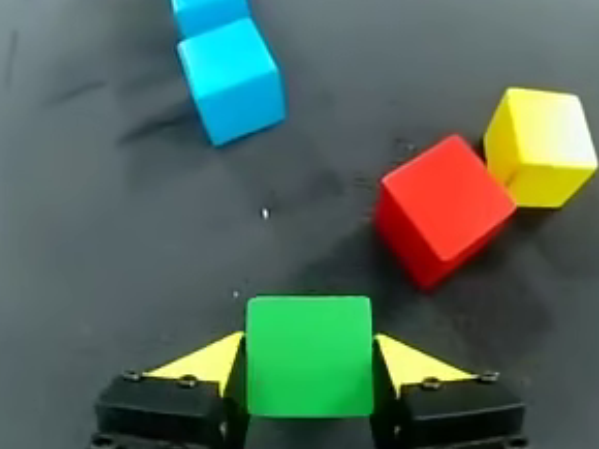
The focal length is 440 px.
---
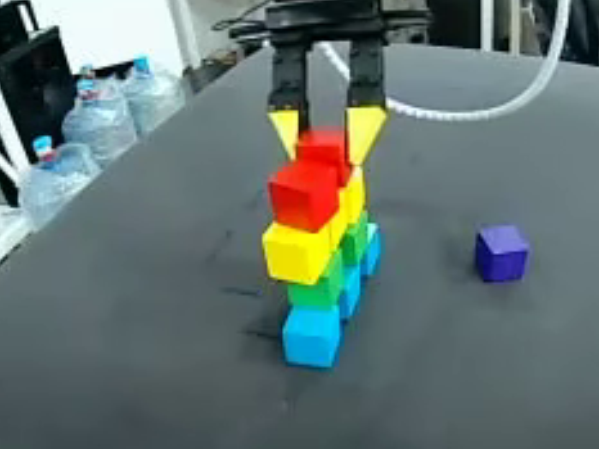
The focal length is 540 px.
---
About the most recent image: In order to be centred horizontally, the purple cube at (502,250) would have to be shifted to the left.
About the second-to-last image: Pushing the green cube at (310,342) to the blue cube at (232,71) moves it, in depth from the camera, farther
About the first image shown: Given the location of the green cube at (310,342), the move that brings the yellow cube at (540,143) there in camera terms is 0.072 m left, 0.049 m down and 0.027 m back.
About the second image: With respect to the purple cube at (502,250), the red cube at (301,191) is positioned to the left in the frame.
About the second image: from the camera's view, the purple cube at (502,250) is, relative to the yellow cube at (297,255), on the right.
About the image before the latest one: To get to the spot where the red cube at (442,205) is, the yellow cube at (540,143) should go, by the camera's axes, 0.036 m left, 0.018 m down and 0.007 m back.
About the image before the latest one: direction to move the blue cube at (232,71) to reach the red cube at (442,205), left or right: right
